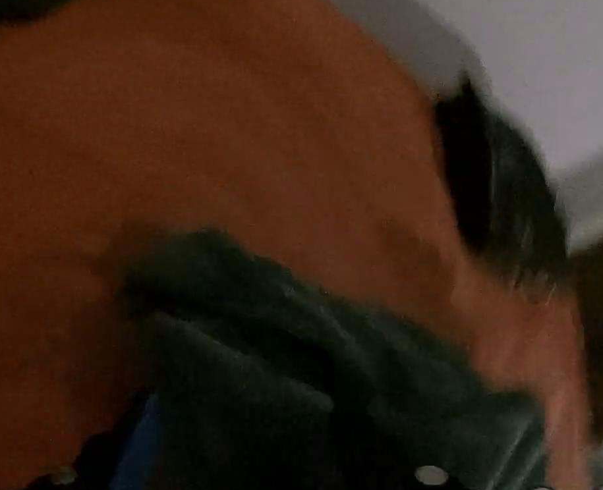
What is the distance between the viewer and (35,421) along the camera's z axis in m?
0.140

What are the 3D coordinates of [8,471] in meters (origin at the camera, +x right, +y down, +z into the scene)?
(-0.124, 0.096, 0.120)

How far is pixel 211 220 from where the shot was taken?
0.257 m

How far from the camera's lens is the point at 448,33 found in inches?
31.15

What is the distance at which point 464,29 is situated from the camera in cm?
78.2

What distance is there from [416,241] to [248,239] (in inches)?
8.19

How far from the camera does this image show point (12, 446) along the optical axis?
0.418 ft

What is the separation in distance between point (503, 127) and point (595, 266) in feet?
2.477

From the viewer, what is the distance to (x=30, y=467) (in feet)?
0.418

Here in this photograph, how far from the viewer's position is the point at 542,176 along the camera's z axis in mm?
678

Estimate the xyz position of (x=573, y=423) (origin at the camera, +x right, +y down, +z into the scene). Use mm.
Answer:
(537, 317, 594)

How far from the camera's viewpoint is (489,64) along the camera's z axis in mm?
869

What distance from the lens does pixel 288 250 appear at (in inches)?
11.47

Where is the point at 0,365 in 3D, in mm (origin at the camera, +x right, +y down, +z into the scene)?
(-136, 53, 141)
